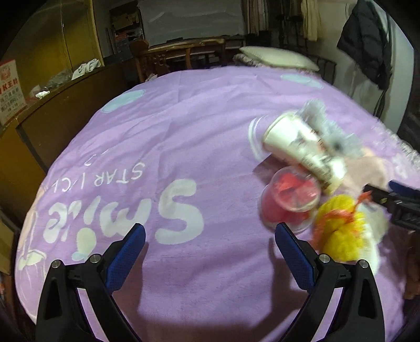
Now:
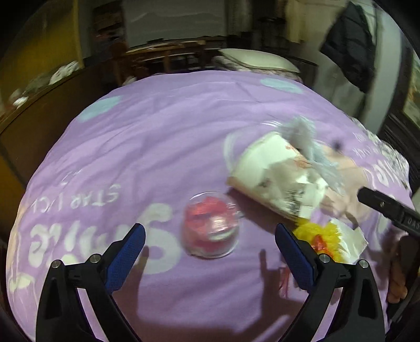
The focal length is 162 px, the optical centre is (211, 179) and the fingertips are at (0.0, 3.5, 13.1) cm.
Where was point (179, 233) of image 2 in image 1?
[203, 206]
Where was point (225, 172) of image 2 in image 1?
[249, 152]
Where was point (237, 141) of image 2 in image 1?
[260, 126]
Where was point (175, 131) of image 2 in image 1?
[200, 117]
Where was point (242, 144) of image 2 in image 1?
[264, 128]
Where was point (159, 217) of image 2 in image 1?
[183, 192]
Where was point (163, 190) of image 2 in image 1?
[188, 167]
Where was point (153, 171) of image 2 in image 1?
[178, 151]
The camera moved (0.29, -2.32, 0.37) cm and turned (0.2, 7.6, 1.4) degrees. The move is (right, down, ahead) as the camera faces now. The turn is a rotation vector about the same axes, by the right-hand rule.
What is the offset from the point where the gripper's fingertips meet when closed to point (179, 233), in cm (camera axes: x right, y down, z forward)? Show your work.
Same point in image 1: (203, 206)
Lens distortion: too large to triangulate
Depth ≈ 13.7 cm
Right of the camera ≈ -2.8 cm
Down from the camera ≈ 4.8 cm
From the fingertips = (right, down, depth) − fingertips = (-2.8, 4.8, 13.7) − (0.0, 3.5, 13.1) = (-2.8, 1.3, 0.6) cm
Would the fingertips close on that exact spot? maybe
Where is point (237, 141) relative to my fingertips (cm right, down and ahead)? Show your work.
Same point in image 1: (260, 126)
Lens distortion: too large to triangulate
Depth ≈ 21.2 cm
Right of the camera ≈ 3.5 cm
Down from the camera ≈ -5.1 cm
From the fingertips = (right, down, depth) − fingertips = (3.5, -5.1, 21.2) − (0.0, 3.5, 13.1) = (3.5, -8.6, 8.1) cm
Would the fingertips close on that exact spot? no
